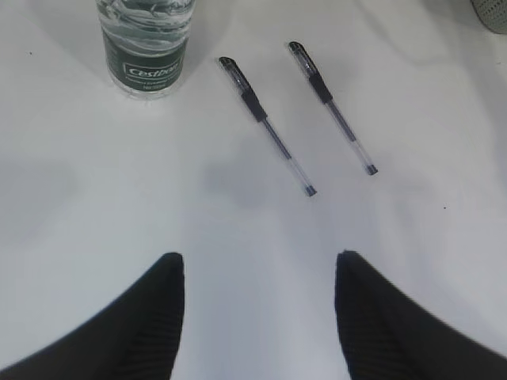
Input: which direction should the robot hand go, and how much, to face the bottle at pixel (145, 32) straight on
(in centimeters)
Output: 7.0 left, 7.0 up
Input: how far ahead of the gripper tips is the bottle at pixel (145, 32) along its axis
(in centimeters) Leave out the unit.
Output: 15.5
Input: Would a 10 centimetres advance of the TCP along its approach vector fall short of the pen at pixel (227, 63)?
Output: yes
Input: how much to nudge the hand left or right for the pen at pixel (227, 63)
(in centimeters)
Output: 2.8 left
